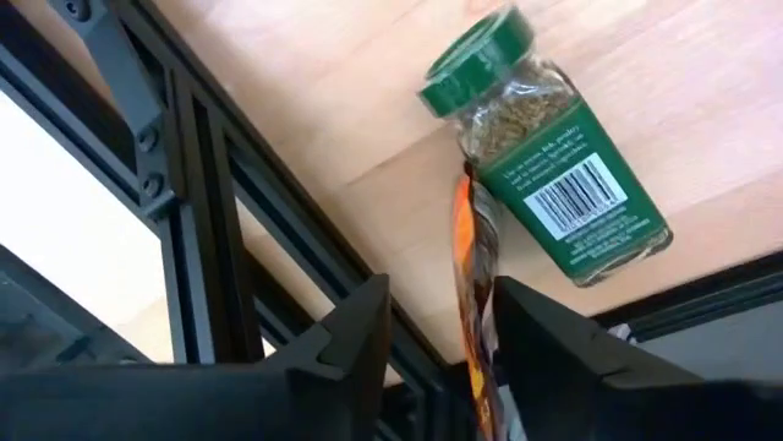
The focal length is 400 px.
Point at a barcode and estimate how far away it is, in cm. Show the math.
Location: (582, 194)
Edge pixels: (542, 221), (611, 175)
Apparent size = sqrt((611 - 542)^2 + (221 - 175)^2) = 83 px
Real size ≈ 2.9 cm
Depth = focal length * real size / apparent size = 400 * 2.9 / 83 = 14.0 cm
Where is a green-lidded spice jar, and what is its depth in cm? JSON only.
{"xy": [540, 148], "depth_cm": 14.1}
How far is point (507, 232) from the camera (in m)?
0.211
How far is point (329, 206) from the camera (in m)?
0.213
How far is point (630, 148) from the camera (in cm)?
17.9
